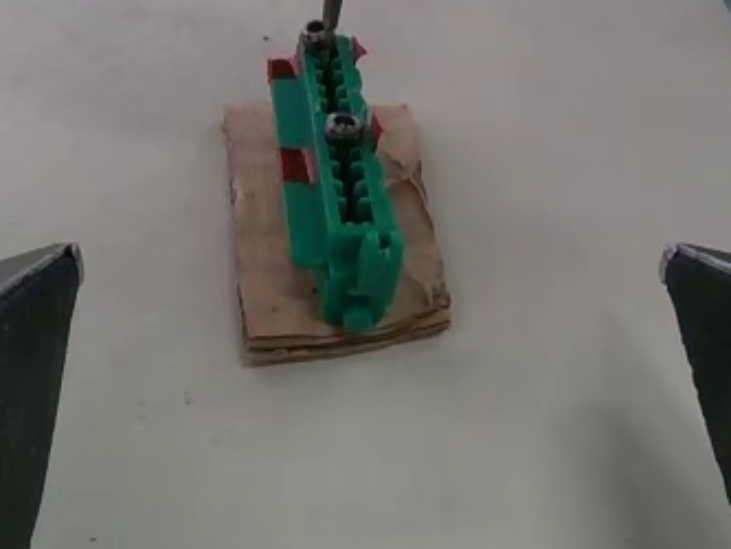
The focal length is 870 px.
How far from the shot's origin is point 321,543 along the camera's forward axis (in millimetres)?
94

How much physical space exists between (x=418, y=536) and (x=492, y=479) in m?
0.012

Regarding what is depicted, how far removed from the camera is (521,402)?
0.360 feet

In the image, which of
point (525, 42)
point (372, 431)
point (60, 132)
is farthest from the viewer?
point (525, 42)

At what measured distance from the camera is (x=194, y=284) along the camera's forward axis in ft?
0.380

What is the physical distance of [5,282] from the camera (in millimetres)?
79

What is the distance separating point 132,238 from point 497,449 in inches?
2.22

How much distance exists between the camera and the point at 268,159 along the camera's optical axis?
12.9 centimetres

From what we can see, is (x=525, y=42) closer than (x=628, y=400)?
No

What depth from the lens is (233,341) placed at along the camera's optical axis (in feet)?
0.361

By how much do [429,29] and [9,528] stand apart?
0.123m

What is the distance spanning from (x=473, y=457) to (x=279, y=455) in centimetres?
2.2

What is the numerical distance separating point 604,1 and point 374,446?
0.123 meters

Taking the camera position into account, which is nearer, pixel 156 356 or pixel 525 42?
pixel 156 356

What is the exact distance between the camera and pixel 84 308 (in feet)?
0.365

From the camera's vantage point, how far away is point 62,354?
0.304 feet

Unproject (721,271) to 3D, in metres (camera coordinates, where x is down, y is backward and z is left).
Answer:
(0.000, -0.093, -0.037)

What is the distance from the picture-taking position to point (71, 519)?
9.1cm

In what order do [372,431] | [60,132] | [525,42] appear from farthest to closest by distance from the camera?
1. [525,42]
2. [60,132]
3. [372,431]

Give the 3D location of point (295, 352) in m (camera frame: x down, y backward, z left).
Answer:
(0.010, -0.109, 0.009)

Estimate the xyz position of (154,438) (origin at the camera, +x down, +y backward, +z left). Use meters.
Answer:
(0.019, -0.099, 0.024)

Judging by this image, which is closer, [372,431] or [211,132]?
[372,431]
